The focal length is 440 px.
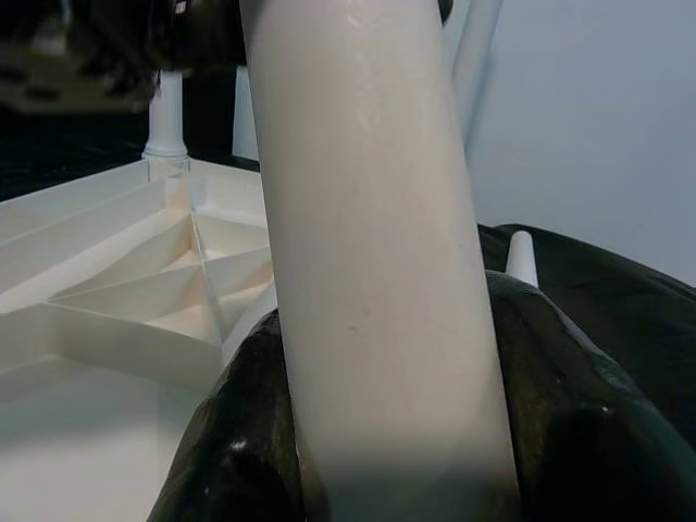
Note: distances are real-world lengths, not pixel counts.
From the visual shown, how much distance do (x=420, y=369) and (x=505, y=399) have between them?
1.6 centimetres

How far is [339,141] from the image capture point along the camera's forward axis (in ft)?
0.20

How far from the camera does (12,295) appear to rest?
25.9 centimetres

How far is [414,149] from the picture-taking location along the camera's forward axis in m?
0.06

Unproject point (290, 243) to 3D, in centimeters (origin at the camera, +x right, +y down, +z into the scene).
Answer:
(-0.9, -0.2, 6.5)

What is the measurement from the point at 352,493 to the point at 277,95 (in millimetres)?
59

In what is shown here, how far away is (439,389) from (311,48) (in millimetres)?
52

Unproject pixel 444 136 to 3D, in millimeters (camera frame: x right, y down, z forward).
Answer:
(14, -18, 66)

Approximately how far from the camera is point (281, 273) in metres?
0.07

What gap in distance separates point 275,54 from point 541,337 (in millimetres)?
56

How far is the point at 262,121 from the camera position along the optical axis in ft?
0.23

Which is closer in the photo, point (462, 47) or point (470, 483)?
point (470, 483)

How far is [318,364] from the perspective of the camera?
63mm

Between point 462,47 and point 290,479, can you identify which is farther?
point 462,47

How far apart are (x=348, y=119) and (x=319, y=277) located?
0.075 ft

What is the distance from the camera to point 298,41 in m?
0.06

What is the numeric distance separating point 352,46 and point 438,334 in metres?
0.04

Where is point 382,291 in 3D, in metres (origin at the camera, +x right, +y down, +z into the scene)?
(0.005, 0.005, 0.061)

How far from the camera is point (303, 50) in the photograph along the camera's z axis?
0.06 metres

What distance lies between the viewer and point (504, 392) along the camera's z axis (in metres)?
0.07

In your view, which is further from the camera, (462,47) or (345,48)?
(462,47)
